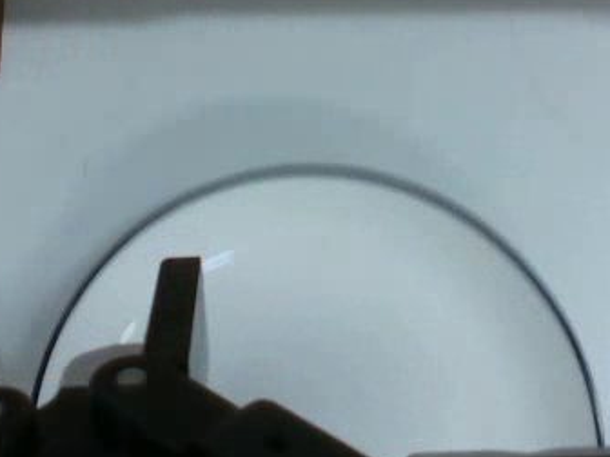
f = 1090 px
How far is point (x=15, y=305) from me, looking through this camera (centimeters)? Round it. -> That's 40 centimeters.
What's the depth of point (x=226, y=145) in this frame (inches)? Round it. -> Point (x=226, y=145) sits about 16 inches away.
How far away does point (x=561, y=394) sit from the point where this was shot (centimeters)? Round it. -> About 37 centimeters.
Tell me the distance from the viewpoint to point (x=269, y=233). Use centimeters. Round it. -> About 38 centimeters from the camera.
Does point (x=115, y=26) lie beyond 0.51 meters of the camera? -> No.
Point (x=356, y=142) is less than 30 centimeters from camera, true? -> No.
